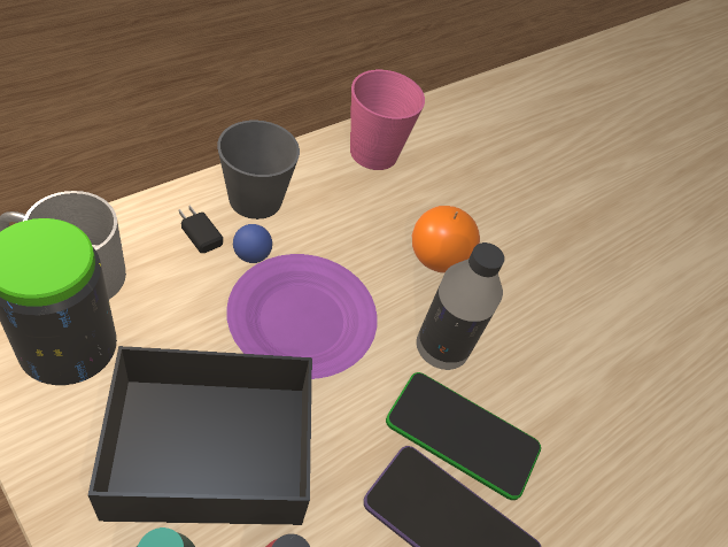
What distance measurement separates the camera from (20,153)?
1.799 m

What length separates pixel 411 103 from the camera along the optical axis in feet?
2.847

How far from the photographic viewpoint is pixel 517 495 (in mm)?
643

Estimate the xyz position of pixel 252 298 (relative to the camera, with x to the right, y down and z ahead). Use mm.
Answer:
(-117, 26, 725)

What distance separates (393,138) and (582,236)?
0.275 m

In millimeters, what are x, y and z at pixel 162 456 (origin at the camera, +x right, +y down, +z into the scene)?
(-180, 164, 614)

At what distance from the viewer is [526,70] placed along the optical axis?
108.7 cm

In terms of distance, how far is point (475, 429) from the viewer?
67.8 centimetres

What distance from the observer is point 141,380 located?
0.651m

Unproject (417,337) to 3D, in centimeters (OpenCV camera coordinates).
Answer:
(5.8, 6.9, 73.8)

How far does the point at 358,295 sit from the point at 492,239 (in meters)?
0.206

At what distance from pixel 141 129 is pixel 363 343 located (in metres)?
1.441

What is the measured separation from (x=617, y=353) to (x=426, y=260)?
0.798 feet

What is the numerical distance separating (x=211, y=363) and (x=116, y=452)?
0.112 metres

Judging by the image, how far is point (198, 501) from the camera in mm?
544

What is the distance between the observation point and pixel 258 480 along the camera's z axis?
2.018ft

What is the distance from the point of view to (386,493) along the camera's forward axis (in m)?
0.622
